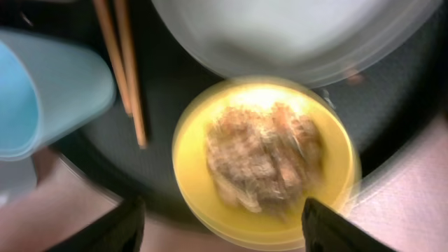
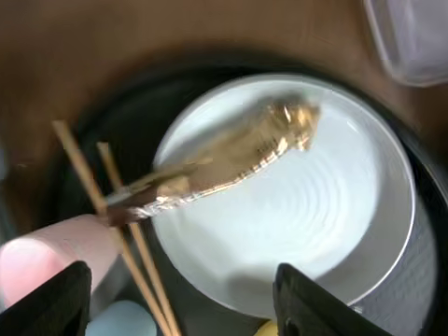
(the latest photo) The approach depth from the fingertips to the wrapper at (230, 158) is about 14.8cm.
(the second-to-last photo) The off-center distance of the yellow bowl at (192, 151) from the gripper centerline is 2.2cm to the left.
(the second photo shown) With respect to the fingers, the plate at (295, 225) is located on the right.
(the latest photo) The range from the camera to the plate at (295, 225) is 24.8cm.
